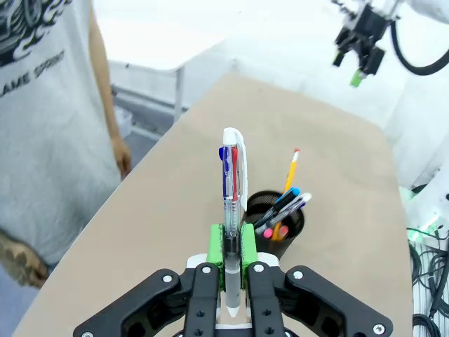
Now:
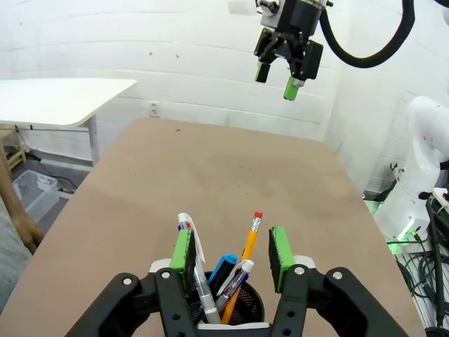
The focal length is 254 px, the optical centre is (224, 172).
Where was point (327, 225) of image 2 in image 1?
[361, 192]
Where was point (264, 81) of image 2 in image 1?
[338, 65]
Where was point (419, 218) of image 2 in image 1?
[442, 217]
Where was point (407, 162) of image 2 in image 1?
[444, 164]
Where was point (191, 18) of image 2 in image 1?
out of view
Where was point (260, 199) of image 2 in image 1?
[315, 159]
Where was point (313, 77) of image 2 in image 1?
[374, 74]
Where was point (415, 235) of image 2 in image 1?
[436, 231]
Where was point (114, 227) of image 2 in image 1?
[203, 156]
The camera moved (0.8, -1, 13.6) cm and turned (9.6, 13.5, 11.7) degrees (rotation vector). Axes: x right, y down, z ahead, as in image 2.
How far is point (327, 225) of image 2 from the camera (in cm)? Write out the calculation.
Match in image 1: (361, 192)
Lens distortion: too large to triangulate
Depth by eye ~ 43.0 cm
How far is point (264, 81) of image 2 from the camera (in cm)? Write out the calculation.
Match in image 1: (338, 65)
Lens distortion: too large to triangulate
Depth by eye ~ 45.5 cm
